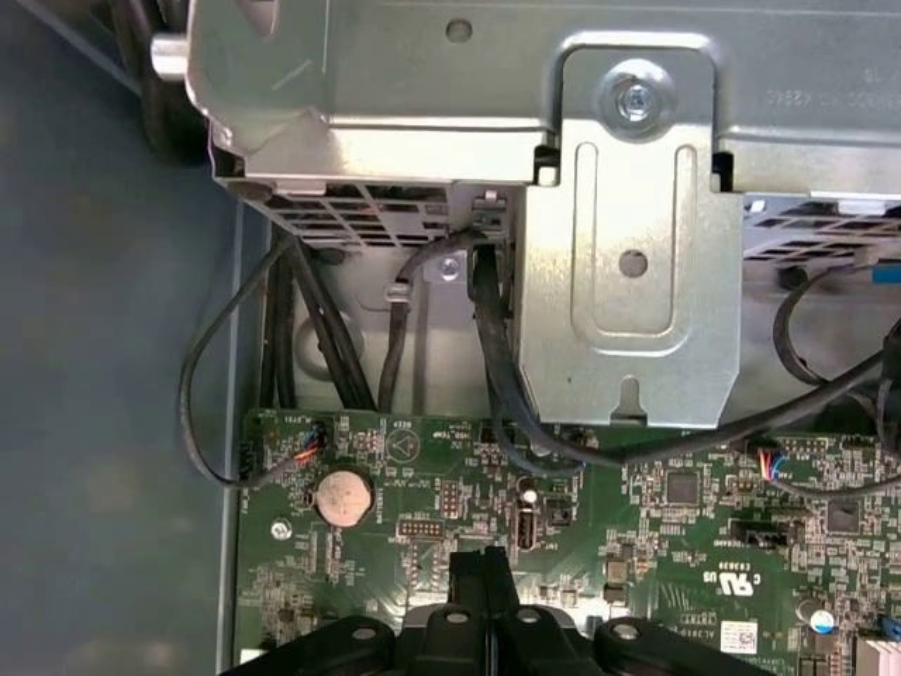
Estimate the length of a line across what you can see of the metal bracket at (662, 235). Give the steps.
Physical size ~ 4.8 cm
Edge pixels: (522, 232), (739, 238)
Size in the image = sqrt((739 - 522)**2 + (238 - 232)**2) = 217 px
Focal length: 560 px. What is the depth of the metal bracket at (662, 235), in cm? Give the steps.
Distance = focal length * physical size / size in the image = 560 * 4.8 / 217 = 12.4 cm
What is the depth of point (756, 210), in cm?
13.3
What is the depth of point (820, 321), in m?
0.22
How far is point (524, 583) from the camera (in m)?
0.20
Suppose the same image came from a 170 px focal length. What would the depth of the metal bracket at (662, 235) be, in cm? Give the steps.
Distance = focal length * physical size / size in the image = 170 * 4.8 / 217 = 3.8 cm
